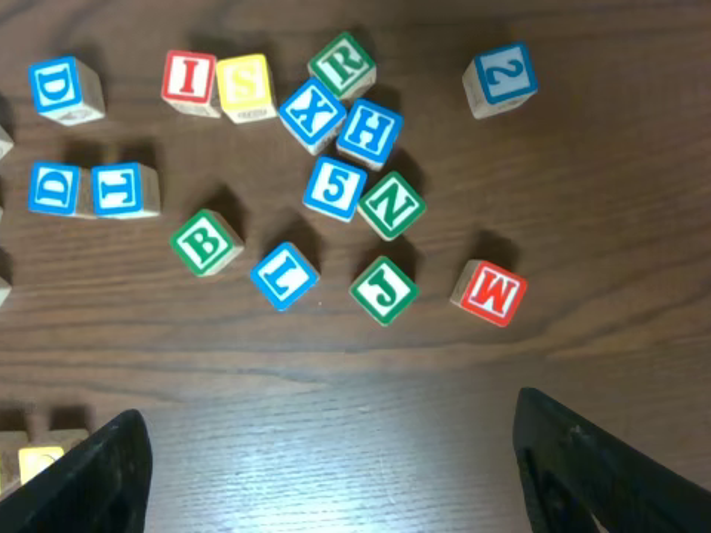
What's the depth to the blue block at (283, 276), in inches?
about 11.2 inches
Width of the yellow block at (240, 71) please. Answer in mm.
about 29 millimetres
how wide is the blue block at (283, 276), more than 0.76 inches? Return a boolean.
true
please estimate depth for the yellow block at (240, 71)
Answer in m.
about 0.283 metres
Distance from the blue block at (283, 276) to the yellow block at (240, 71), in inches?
about 4.8 inches
